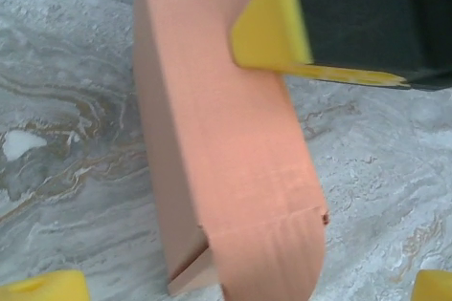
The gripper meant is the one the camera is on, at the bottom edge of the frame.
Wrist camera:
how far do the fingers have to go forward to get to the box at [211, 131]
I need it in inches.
2.0 in
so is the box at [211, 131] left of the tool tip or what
yes
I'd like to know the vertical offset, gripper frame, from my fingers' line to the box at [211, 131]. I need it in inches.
up 0.8 in
